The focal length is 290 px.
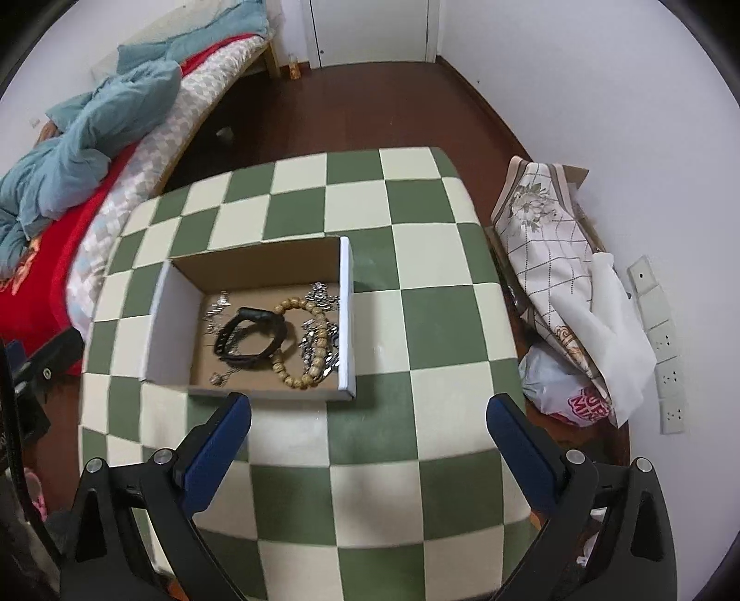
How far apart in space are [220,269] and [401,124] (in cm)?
124.2

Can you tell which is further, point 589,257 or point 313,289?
point 589,257

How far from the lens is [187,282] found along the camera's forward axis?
10.16 inches

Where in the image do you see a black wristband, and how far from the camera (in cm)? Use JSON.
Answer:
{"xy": [252, 335], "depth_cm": 26.9}

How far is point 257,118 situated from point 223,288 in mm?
1502

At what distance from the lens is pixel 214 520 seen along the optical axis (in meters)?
0.20

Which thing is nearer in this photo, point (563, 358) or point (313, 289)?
point (313, 289)

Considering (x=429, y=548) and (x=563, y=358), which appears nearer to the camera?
(x=429, y=548)

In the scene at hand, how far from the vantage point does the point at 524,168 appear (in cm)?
53.8

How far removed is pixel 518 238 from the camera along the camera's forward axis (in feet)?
1.88

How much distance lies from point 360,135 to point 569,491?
1330 mm

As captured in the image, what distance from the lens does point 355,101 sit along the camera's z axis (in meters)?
1.23

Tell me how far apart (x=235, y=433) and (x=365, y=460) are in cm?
16.1

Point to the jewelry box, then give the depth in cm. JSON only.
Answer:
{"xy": [346, 319], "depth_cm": 19.4}

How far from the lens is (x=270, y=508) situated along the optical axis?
0.21 metres

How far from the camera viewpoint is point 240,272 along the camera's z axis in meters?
0.26

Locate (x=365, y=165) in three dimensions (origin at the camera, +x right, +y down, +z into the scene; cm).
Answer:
(-0.4, -20.6, 35.7)

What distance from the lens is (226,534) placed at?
19.2 centimetres

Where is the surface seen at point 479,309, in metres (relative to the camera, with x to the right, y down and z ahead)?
(0.111, -0.005, 0.270)
